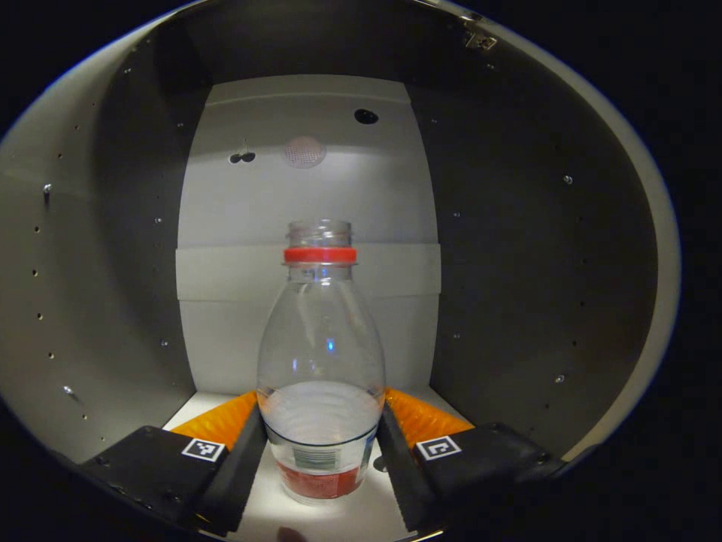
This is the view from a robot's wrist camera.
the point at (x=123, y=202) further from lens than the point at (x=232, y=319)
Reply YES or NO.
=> NO
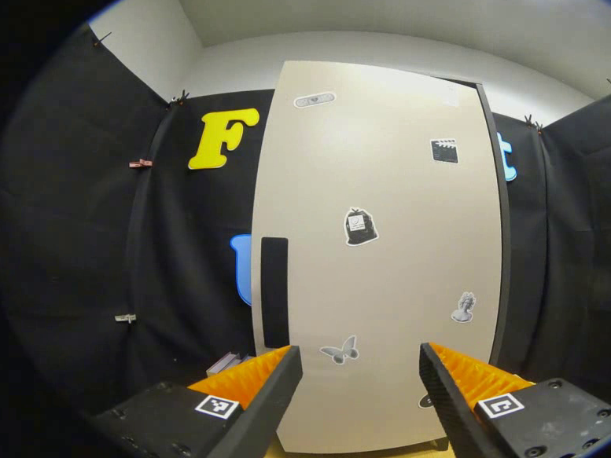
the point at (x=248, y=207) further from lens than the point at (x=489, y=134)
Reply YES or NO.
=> YES
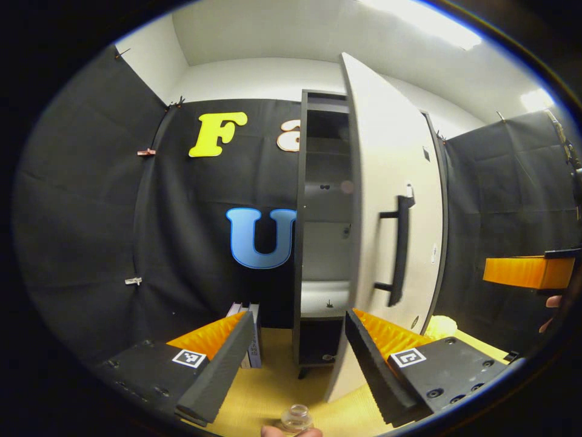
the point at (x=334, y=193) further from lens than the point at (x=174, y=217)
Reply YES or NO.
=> NO
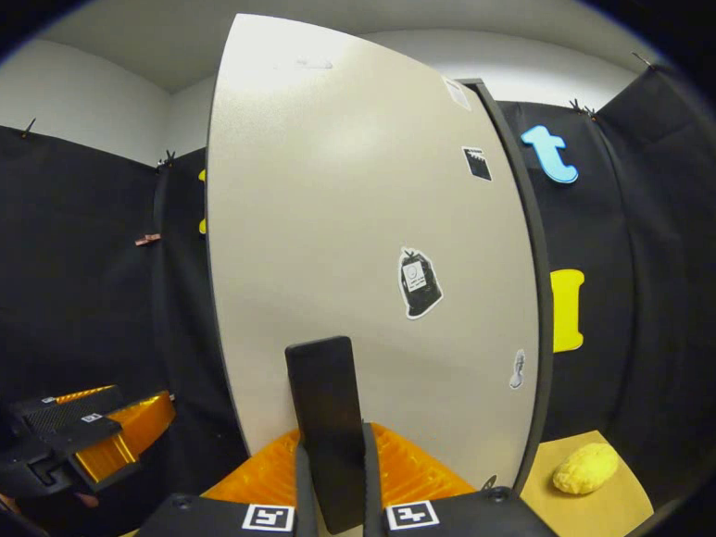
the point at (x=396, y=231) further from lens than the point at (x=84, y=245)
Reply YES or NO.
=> NO
